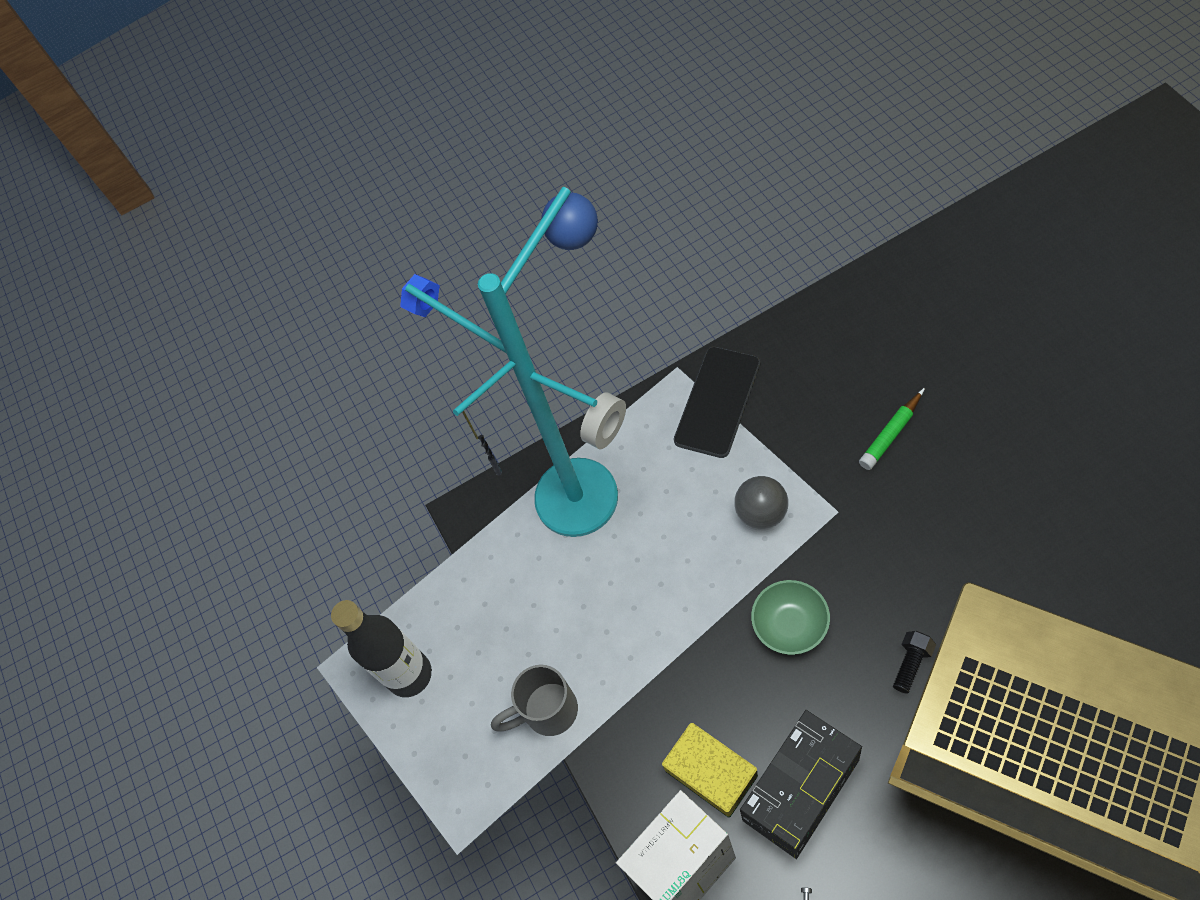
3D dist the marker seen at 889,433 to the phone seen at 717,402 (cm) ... 23
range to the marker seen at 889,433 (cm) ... 147
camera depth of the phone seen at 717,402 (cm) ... 154
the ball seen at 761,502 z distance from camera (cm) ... 141
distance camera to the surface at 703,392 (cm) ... 155
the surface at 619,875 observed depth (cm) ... 191
